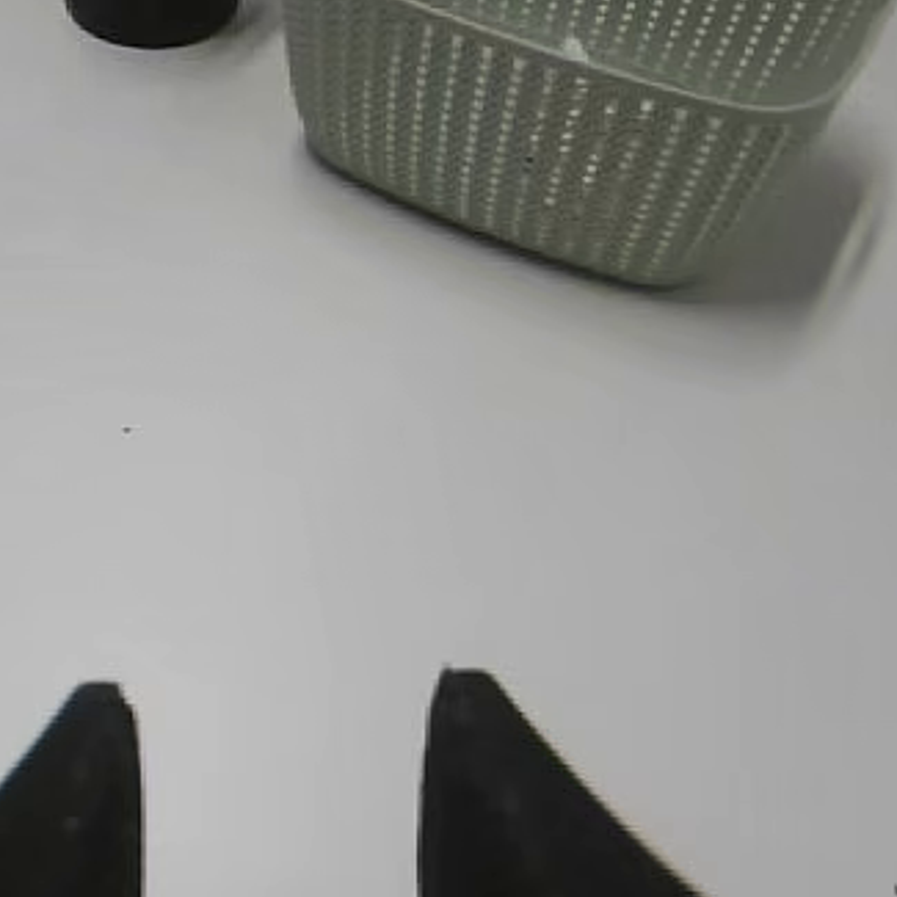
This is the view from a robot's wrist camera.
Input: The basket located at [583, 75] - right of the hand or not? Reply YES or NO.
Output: YES
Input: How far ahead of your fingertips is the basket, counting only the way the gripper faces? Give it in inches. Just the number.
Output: 13.6
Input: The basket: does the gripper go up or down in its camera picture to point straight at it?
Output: up
